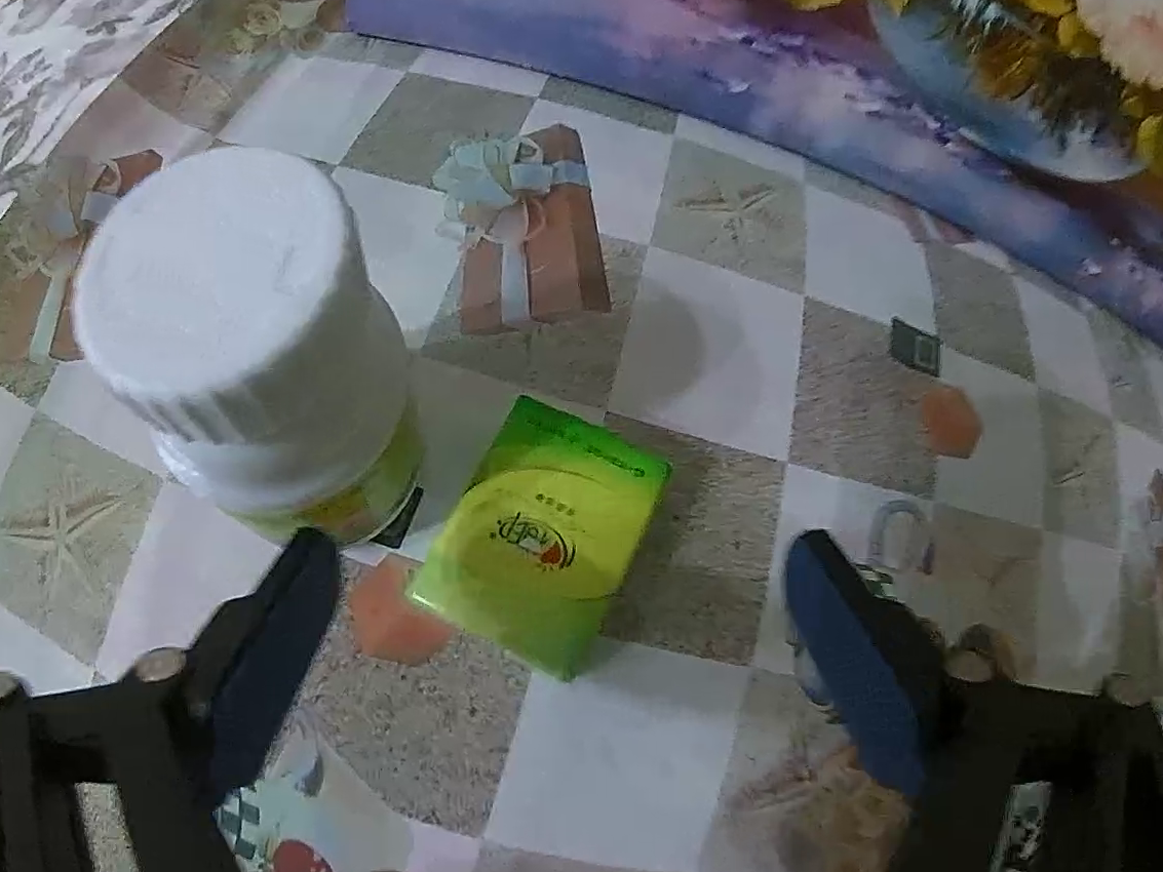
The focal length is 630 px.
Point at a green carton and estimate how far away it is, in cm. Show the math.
Location: (551, 546)
Edges: (461, 495), (625, 576)
Apparent size = √((625 - 461)² + (576 - 495)²) = 183 px
Real size ≈ 4.6 cm
Distance from the camera = focal length · real size / apparent size = 630 · 4.6 / 183 = 15.8 cm
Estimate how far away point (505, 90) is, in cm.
25.8
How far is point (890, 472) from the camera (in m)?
0.195
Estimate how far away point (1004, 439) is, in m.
0.206
